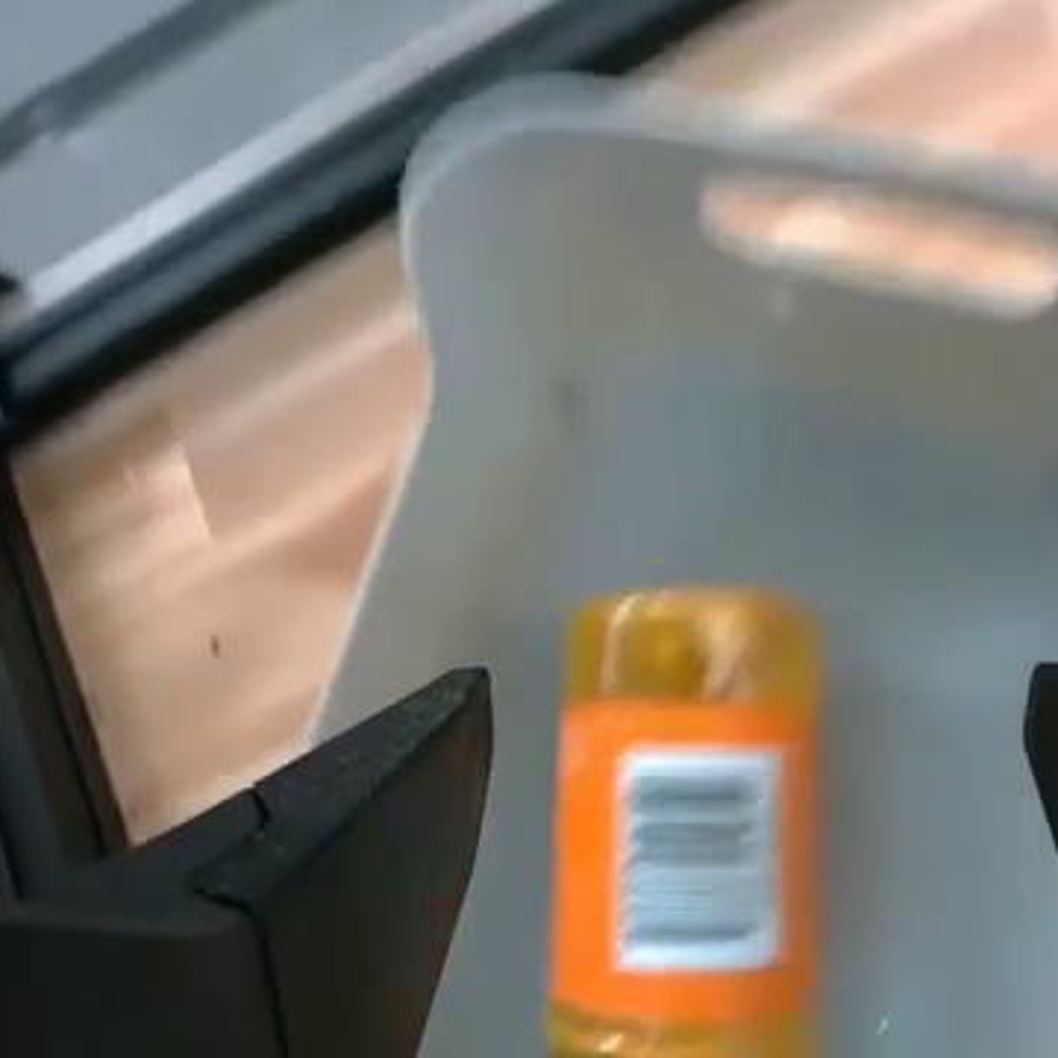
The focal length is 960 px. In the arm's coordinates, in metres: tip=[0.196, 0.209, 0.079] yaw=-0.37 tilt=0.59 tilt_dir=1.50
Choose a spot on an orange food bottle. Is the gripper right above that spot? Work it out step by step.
Orange food bottle: at (692, 824)
Where the gripper would land: (788, 714)
Offset right in the picture: about -0.014 m
Offset up in the picture: about -0.016 m
Picture right, in the arm's axes = (cos(yaw), sin(yaw)) = (cos(-0.37), sin(-0.37)) = (0.932, -0.362)
Picture up, in the arm's axes = (-sin(yaw), cos(yaw)) = (0.362, 0.932)
Move = offset right * picture right + offset up * picture up = -0.014 * (0.932, -0.362) + (-0.016) * (0.362, 0.932) = (-0.019, -0.010) m
New position = tip + move = (0.196, 0.209) + (-0.019, -0.010) = (0.177, 0.199) m
Length of the move = sqrt((-0.019)^2 + (-0.010)^2) = 0.021 m
Lined up (within 0.02 m)? 0.021 >= 0.02, so no
